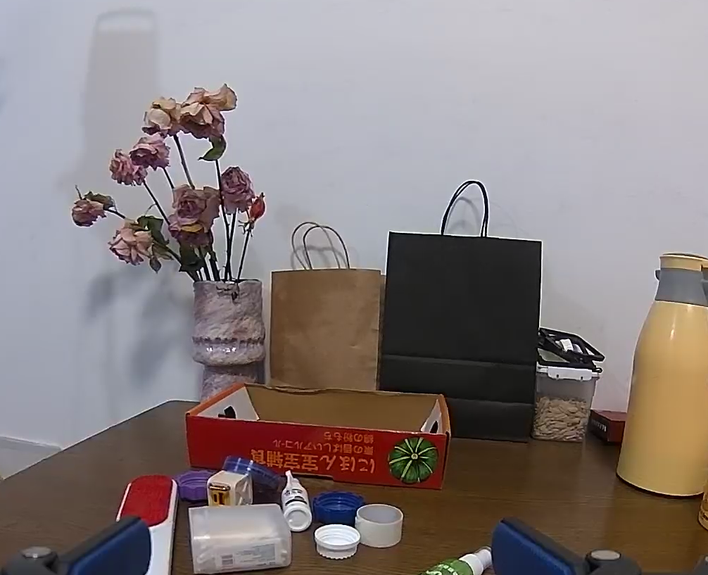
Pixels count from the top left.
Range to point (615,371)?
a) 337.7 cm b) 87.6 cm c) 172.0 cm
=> b)
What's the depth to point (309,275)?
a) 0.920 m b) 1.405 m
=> a)
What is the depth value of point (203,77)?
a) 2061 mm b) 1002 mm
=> b)
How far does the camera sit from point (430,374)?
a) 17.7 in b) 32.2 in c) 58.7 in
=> b)
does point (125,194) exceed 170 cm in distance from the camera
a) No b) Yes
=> a)
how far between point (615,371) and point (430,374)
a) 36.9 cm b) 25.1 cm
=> a)
